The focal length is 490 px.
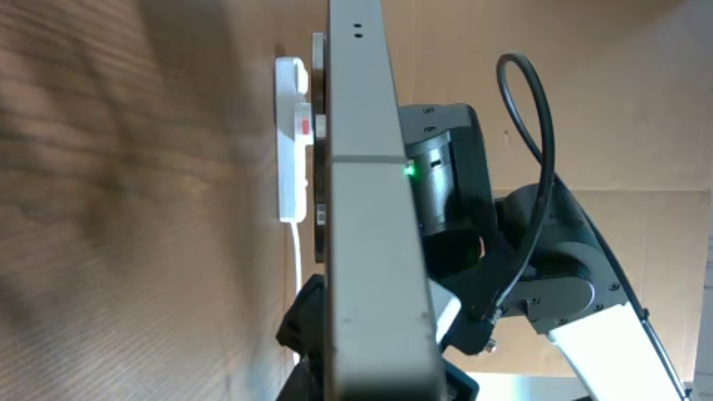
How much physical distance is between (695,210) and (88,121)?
1.072 m

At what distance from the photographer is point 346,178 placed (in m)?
0.080

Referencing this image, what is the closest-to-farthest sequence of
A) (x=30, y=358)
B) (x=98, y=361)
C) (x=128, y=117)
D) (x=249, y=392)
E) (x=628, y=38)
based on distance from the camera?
(x=30, y=358)
(x=98, y=361)
(x=128, y=117)
(x=249, y=392)
(x=628, y=38)

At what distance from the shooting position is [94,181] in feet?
0.851

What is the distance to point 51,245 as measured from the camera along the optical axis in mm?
227

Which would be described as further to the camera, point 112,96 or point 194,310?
point 194,310

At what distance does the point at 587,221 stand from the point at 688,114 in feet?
2.739

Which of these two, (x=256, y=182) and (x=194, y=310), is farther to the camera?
(x=256, y=182)

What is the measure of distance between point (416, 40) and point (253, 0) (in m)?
0.532

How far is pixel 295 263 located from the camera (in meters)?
0.699

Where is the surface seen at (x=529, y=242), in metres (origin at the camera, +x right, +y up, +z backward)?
(0.087, -0.021, -0.241)

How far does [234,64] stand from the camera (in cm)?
46.8

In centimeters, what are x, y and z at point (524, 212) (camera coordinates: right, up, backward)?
(10.1, -0.7, -28.9)

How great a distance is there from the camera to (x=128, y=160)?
291 mm

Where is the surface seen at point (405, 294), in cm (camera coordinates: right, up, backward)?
(0.7, -1.3, -6.6)

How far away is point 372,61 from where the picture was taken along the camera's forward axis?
0.104 metres

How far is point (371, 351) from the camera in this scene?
5.9 centimetres

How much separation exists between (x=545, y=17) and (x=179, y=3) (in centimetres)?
80.7

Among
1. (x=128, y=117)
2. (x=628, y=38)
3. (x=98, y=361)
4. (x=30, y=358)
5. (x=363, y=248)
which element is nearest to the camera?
(x=363, y=248)

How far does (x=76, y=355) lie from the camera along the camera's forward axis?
24.3 centimetres

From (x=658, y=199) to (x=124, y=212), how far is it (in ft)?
3.272

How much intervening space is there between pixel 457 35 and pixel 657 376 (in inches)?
31.30

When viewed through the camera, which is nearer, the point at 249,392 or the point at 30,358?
the point at 30,358
